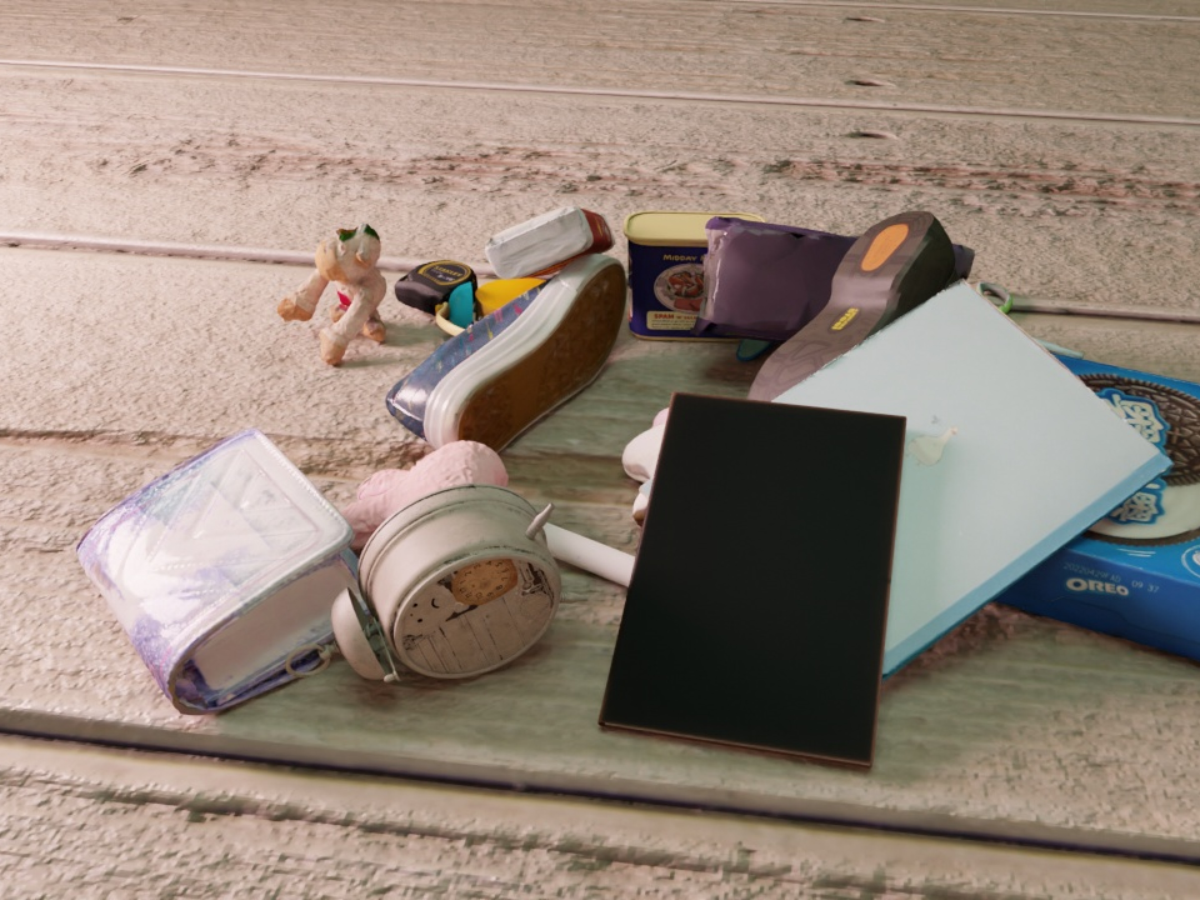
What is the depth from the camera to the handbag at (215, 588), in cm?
65.4
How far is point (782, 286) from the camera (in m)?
0.844
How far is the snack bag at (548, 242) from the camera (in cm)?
94.5
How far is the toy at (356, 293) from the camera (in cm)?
91.9
